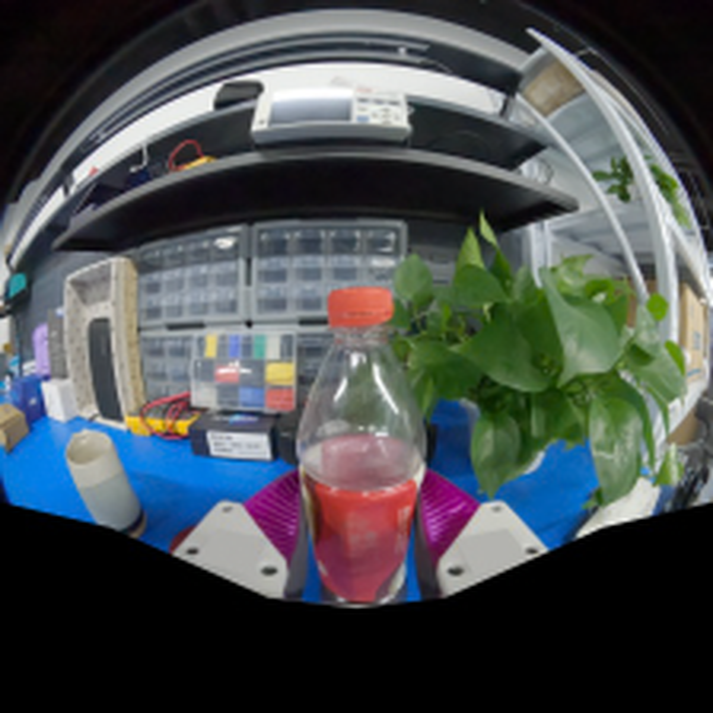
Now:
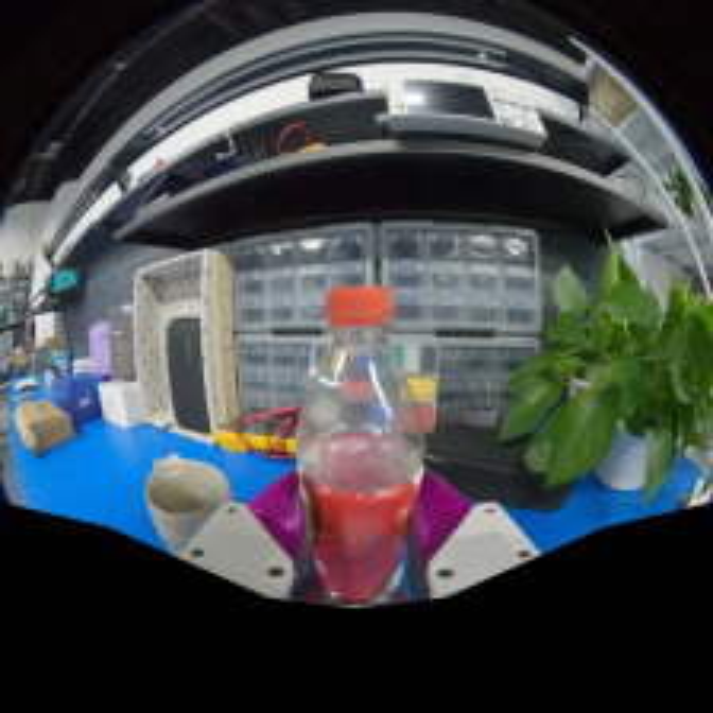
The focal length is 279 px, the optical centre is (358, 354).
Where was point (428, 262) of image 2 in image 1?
[293, 258]
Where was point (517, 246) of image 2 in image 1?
[382, 238]
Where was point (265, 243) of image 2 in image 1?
[163, 247]
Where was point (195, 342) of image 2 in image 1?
[107, 339]
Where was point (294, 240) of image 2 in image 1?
[185, 243]
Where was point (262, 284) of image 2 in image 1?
[160, 285]
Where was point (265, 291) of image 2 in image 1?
[162, 290]
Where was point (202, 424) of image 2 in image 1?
[115, 412]
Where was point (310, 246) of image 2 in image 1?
[196, 249]
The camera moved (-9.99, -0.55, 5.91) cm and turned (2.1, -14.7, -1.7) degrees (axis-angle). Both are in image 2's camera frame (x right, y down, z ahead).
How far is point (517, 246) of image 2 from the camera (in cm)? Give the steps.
In image 1: (382, 238)
Lens distortion: too large to triangulate
Depth ≈ 38.5 cm
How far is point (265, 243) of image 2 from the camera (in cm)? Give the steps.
In image 1: (163, 247)
Lens distortion: too large to triangulate
Depth ≈ 47.6 cm
